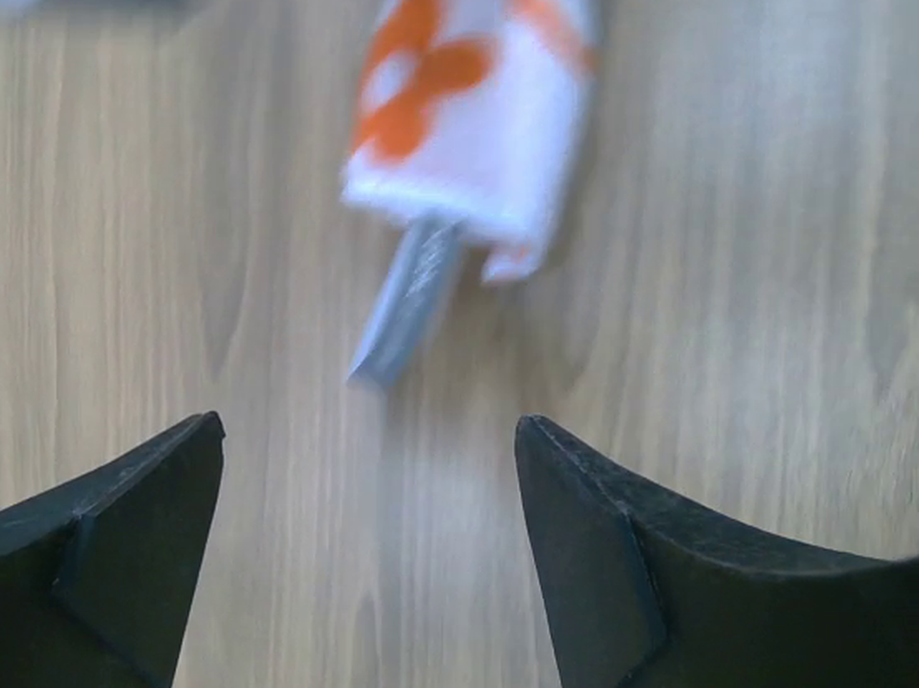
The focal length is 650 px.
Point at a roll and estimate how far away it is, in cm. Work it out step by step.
Location: (471, 98)
Edges: (362, 74), (583, 128)
Apparent size = sqrt((583 - 362)**2 + (128 - 74)**2) = 228 px
True size ~ 6.2 cm
Distance from the camera = focal length * true size / apparent size = 650 * 6.2 / 228 = 17.7 cm
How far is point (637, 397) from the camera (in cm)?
21.5
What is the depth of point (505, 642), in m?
0.235
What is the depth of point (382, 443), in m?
0.243
